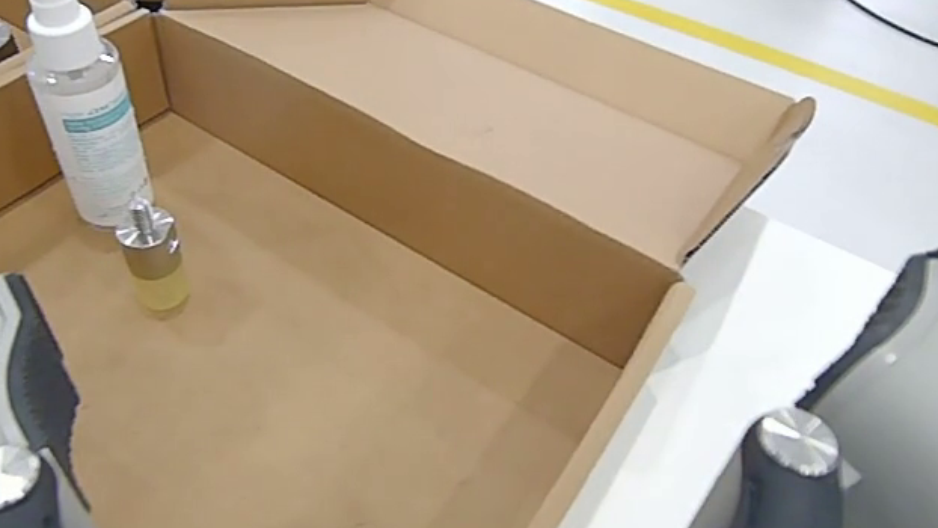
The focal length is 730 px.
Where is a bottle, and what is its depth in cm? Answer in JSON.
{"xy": [77, 83], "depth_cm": 31.4}
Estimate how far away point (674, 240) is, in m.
0.325
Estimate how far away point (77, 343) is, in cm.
32.7
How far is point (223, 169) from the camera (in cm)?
41.8
